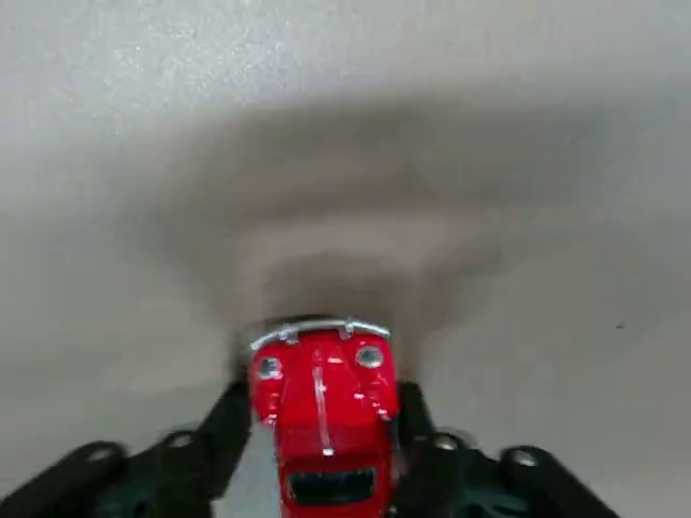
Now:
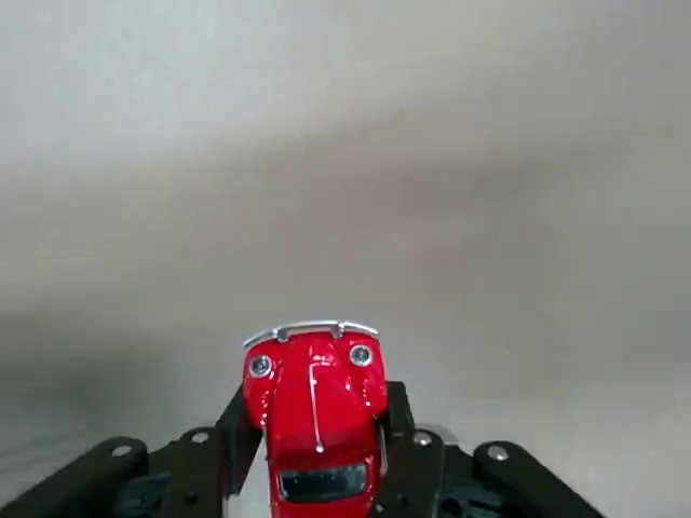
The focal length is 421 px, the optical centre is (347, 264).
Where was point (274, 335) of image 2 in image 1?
moved
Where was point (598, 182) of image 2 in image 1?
out of view
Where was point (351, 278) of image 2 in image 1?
out of view
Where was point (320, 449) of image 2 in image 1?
moved
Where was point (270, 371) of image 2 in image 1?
moved
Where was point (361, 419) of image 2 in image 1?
moved
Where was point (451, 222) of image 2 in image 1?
out of view
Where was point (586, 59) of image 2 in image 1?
out of view
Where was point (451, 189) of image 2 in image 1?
out of view
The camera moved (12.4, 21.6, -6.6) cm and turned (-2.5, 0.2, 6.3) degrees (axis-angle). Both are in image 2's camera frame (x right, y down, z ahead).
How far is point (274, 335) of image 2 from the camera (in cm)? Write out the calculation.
Same point in image 1: it moved, so can't triangulate
Depth ~ 13.3 cm
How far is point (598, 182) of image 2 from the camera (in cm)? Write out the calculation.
Same point in image 1: out of view, so can't triangulate
Depth ~ 27.8 cm
